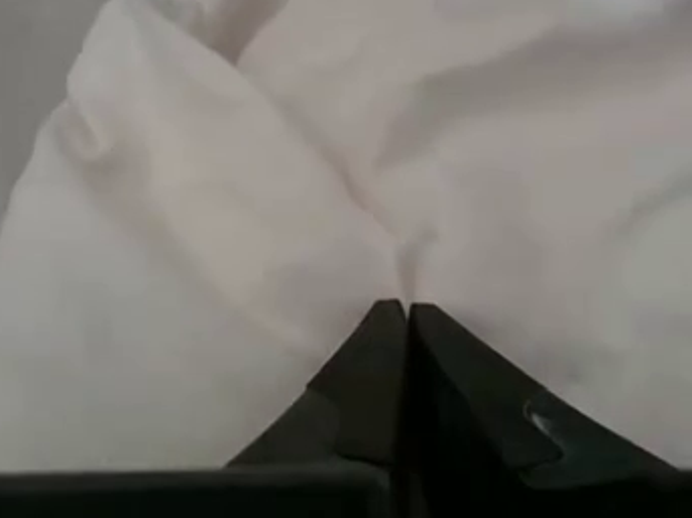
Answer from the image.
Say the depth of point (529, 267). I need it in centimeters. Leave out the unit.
10.6
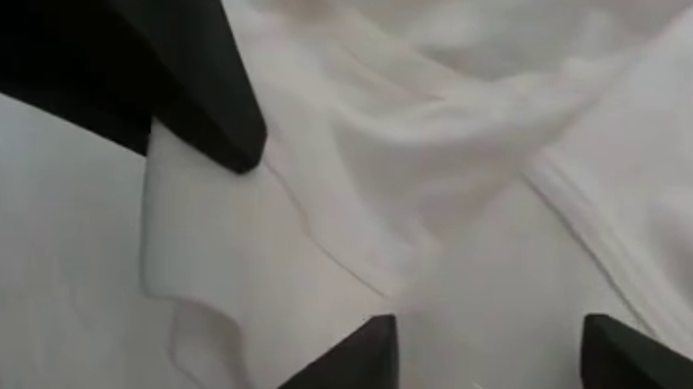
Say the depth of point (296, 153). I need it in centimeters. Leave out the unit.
15.3
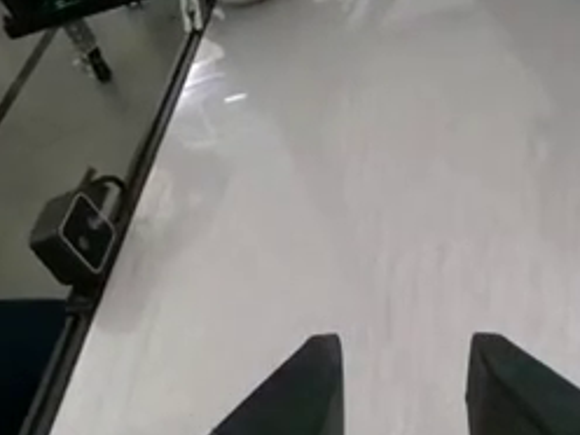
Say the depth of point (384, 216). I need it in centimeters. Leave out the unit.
48.1
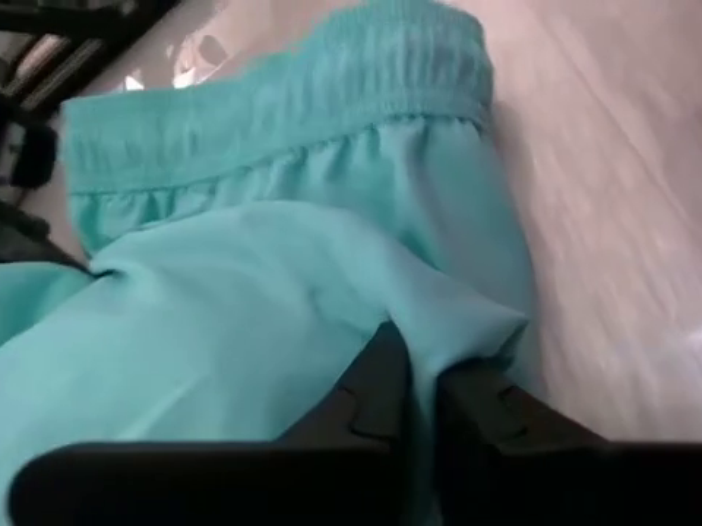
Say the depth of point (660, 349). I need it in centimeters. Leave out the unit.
14.3
